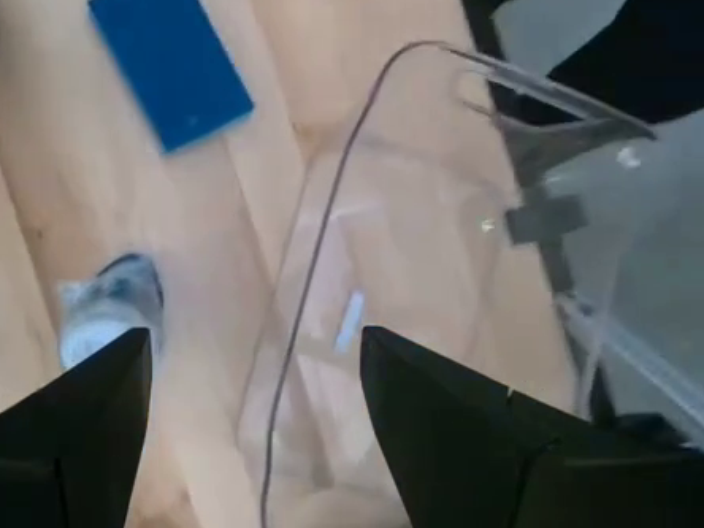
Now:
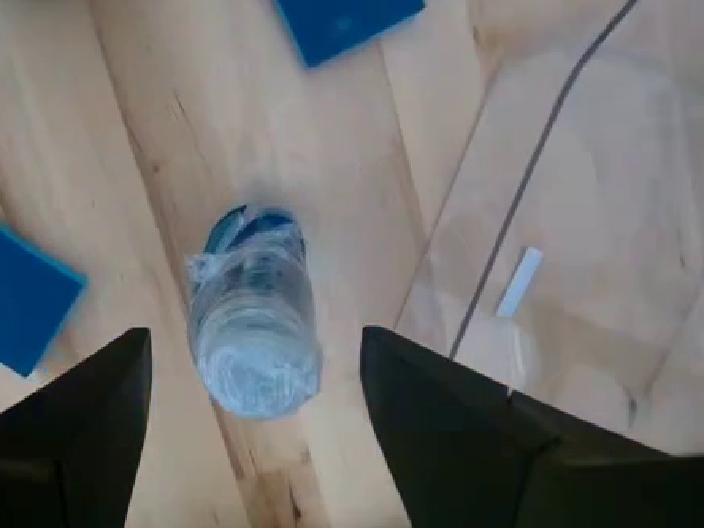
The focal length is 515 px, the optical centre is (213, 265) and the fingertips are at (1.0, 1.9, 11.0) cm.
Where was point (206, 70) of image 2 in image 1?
[83, 153]
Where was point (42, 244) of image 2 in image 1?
out of view
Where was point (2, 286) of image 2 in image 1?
out of view
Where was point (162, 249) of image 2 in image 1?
[45, 310]
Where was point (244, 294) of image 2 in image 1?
[102, 302]
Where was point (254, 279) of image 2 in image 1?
[113, 293]
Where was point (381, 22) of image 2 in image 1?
[221, 119]
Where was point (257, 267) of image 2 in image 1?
[116, 285]
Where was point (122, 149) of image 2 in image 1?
[8, 219]
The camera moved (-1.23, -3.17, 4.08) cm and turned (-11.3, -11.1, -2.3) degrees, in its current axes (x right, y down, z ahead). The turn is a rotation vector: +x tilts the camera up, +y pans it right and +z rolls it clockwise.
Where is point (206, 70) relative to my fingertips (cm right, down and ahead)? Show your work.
Same point in image 1: (83, 153)
Lens distortion: small
Corrected for the turn = (83, 153) rotated by (11.3, 11.1, 2.3) degrees = (187, 42)
Disparity in y = 42 - 70 = -28 px
Pixels from centre = 42 - 265 = -223 px
Depth = (focal length × move down - pixels from centre × move ahead) / disparity = (515 × (-3.17) - (-223) × 4.08) / (-28) = (-1632.55 - (-909.84)) / (-28) = -722.71 / (-28) = 25.8 cm
Right of the camera = (x - centre x) × depth / focal length = (206 - 213) × 25.8 / 515 = -0.4 cm
Down from the camera = (y - centre y) × depth / focal length = (70 - 265) × 25.8 / 515 = -9.8 cm
From the fingertips = (right, down, depth) - fingertips = (-0.4, -9.8, 25.8) - (1.0, 1.9, 11.0) = (-1.4, -11.7, 14.8) cm
Between the fingers? no
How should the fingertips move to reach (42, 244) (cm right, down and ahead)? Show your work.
Same point in image 1: out of view, so can't triangulate
Depth by eye ≈ 28.4 cm
Right of the camera = (x - centre x) × depth / focal length = (42 - 213) × 28.4 / 515 = -9.4 cm
Down from the camera = (y - centre y) × depth / focal length = (244 - 265) × 28.4 / 515 = -1.2 cm
From the fingertips = (right, down, depth) - fingertips = (-9.4, -1.2, 28.4) - (1.0, 1.9, 11.0) = (-10.4, -3.1, 17.4) cm
Between the fingers? no
